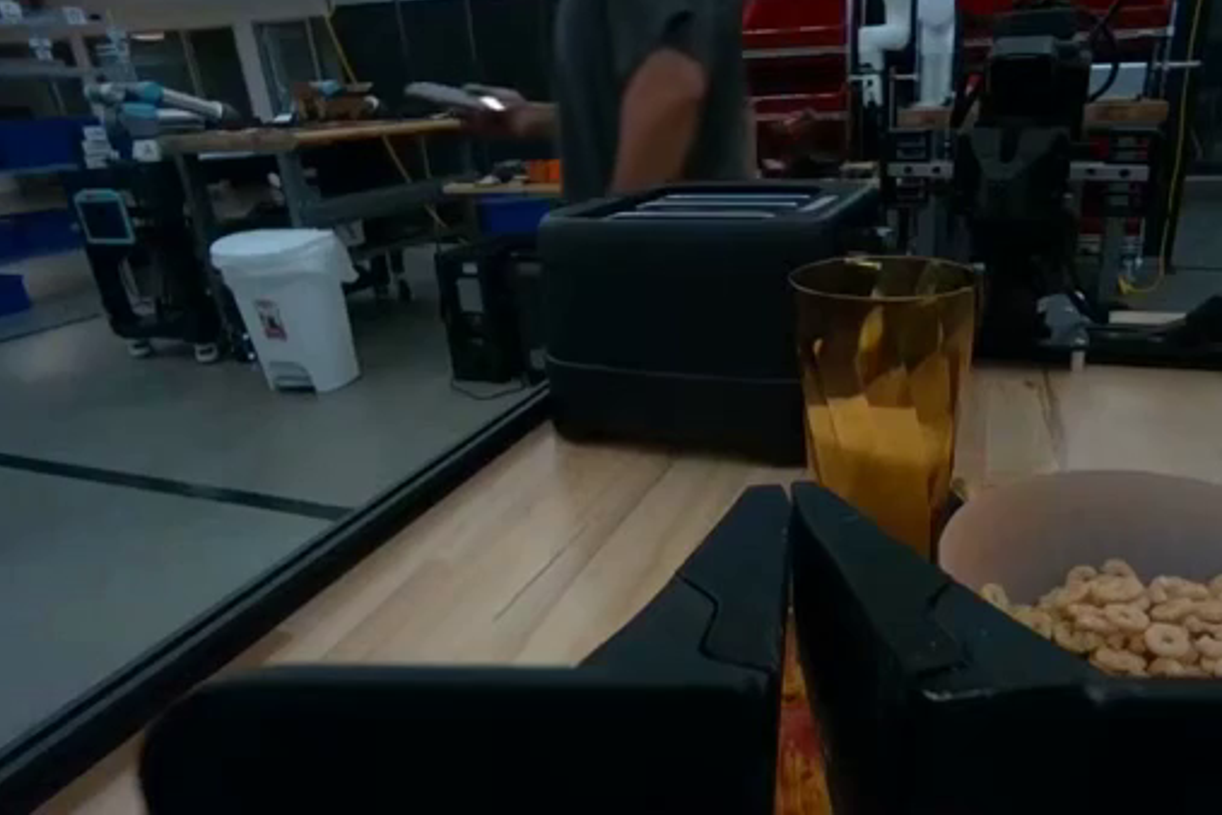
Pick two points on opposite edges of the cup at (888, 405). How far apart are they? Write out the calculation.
Actual size: about 7.1 cm
Endpoints: (805, 400), (956, 410)
Apparent size = sqrt((956 - 805)^2 + (410 - 400)^2) = 151 px
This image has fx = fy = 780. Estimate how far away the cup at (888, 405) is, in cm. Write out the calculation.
Depth = focal length * actual size / apparent size = 780 * 7.1 / 151 = 36.7 cm
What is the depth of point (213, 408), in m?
3.153
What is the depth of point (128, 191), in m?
3.468
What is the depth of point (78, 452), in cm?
279.4
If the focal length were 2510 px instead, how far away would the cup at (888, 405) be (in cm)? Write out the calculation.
Depth = focal length * actual size / apparent size = 2510 * 7.1 / 151 = 118.0 cm
